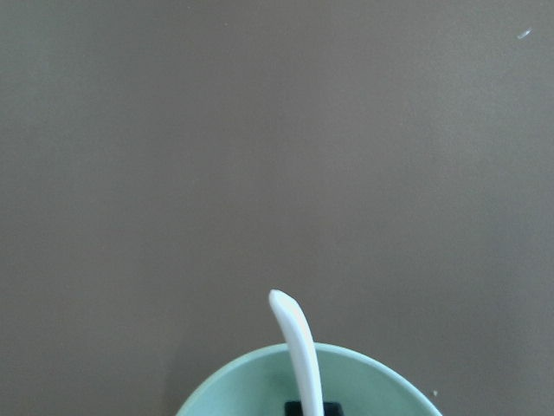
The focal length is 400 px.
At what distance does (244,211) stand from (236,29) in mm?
140

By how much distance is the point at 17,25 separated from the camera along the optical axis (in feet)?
1.119

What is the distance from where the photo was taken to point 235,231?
0.251 meters

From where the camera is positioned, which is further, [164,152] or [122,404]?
[164,152]

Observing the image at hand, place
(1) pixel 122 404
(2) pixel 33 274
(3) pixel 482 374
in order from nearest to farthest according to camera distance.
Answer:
(3) pixel 482 374 → (1) pixel 122 404 → (2) pixel 33 274

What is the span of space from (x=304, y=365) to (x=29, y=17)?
362 mm

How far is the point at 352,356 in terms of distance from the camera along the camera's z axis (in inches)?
6.55

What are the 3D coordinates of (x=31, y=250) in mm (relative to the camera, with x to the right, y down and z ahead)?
(-170, 30, 276)

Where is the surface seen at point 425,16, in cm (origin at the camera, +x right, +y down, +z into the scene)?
(9.9, -12.7, 26.7)

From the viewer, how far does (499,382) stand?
0.663 feet

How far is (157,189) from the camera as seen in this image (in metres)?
0.270

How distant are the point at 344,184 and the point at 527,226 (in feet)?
0.339

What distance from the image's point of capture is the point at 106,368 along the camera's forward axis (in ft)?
0.798

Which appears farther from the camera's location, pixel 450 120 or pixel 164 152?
pixel 164 152

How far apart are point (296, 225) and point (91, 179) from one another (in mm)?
151

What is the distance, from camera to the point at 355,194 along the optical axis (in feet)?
0.798

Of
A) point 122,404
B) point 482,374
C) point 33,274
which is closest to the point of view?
point 482,374

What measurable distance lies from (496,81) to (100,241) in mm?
273

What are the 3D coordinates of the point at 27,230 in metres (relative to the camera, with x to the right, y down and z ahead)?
(-0.177, 0.017, 0.281)

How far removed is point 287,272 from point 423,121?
12.5cm

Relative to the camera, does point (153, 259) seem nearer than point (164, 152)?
Yes

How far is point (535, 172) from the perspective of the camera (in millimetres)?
227

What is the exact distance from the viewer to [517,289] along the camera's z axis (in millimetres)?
212
